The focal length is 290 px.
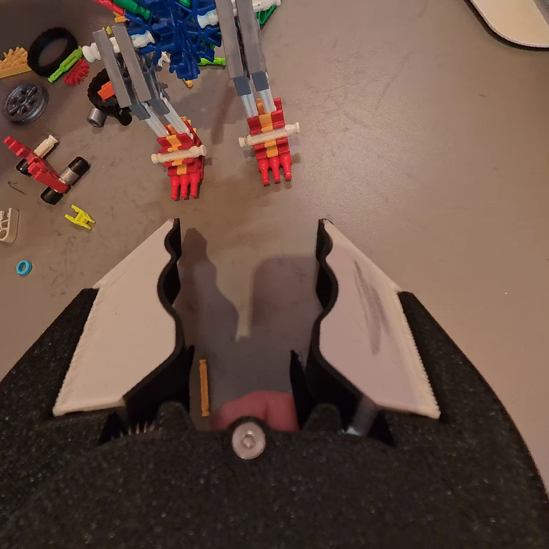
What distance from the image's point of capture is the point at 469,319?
0.449 ft

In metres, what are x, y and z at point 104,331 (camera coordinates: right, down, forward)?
(-0.045, 0.014, 0.074)

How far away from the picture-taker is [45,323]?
0.561 feet

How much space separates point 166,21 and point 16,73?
23.0cm

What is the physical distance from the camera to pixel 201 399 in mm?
144

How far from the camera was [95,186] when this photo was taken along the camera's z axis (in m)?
0.18

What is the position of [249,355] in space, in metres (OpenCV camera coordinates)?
(-0.014, 0.039, 0.149)

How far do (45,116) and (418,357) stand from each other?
29.2 cm

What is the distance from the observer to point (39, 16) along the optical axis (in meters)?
0.23

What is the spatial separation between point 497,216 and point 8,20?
0.43 metres

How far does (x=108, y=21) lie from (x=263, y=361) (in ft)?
0.96

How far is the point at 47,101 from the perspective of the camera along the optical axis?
0.21m

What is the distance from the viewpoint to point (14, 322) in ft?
0.57

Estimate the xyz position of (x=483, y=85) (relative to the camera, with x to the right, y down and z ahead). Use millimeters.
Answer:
(107, -99, 155)

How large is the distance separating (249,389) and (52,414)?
0.321ft

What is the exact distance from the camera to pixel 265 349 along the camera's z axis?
14.8 cm

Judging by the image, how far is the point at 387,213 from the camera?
0.15m
